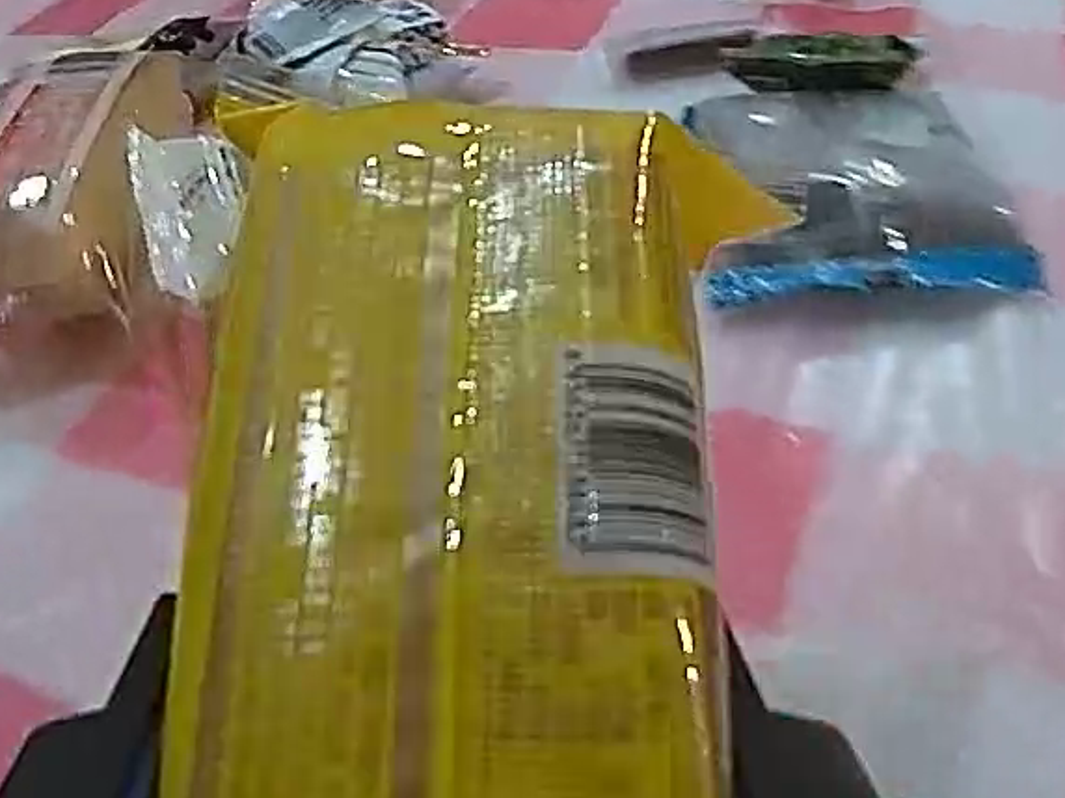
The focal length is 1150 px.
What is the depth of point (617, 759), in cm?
8.0
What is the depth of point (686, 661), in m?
0.086
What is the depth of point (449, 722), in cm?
8.2
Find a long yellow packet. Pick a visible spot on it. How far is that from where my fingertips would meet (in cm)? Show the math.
Where the fingertips would meet: at (447, 651), depth ≈ 12.9 cm
Long yellow packet: at (451, 588), depth ≈ 8.8 cm
Forward = object depth - fingertip depth = 8.8 - 12.9 = -4.1 cm
Right of the fingertips ≈ 0.0 cm
Down from the fingertips ≈ -1.7 cm
Straight-line distance = √(forward² + right² + down²) = √((-4.1)² + 0.0² + (-1.7)²) = 4.4 cm
